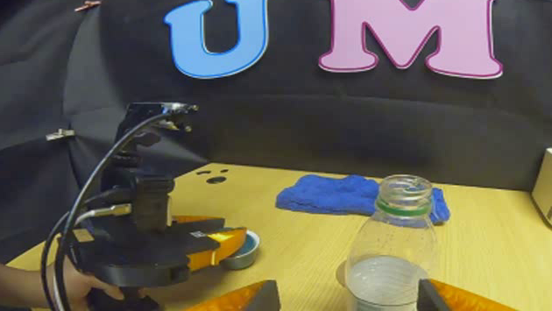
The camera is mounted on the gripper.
Question: What's the camera's distance to the point at (457, 95)?
[A] 117 mm
[B] 237 mm
[C] 58 mm
[D] 478 mm
Answer: D

Question: How far into the scene is the point at (402, 95), counting from the camera?
[A] 2135 mm
[B] 1078 mm
[C] 545 mm
Answer: C

Question: How far away from the viewer does the point at (493, 248) sit?
[A] 150 mm
[B] 309 mm
Answer: B

Question: Say which is more distant from the camera: the point at (342, 42) or the point at (465, 236).
[A] the point at (342, 42)
[B] the point at (465, 236)
Answer: A

Question: Is the point at (306, 60) in excess of 1000 mm from the lens?
[A] No
[B] Yes
Answer: A

Question: I want to know how far the point at (184, 137) is from the camera.
[A] 450 mm
[B] 790 mm
[C] 256 mm
Answer: B

Question: how far away is the point at (342, 42) from the point at (493, 248)
[A] 577 mm
[B] 383 mm
Answer: A

